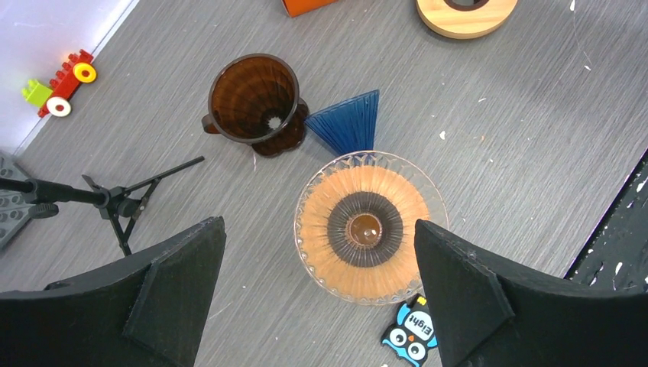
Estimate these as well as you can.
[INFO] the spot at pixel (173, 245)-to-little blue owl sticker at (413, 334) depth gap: 10 in
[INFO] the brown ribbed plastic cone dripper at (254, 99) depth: 16 in
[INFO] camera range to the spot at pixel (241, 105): 16 in
